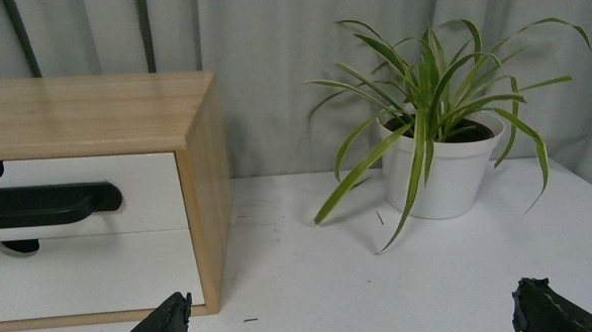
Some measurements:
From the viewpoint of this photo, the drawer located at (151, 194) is 36 cm away.
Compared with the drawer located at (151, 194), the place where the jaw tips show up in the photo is lower.
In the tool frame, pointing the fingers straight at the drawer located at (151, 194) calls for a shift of 14 cm to the left and 10 cm down.
